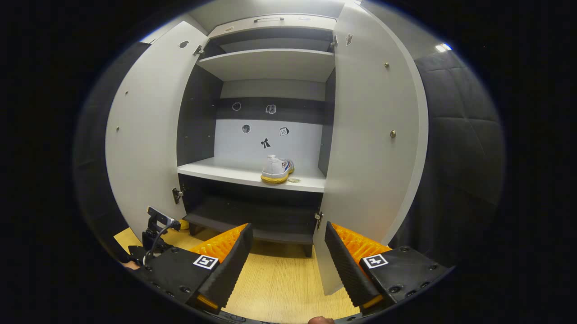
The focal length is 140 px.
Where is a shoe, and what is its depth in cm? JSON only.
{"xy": [279, 168], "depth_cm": 34.1}
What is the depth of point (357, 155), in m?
0.190
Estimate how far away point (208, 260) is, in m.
0.061
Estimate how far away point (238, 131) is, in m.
0.589
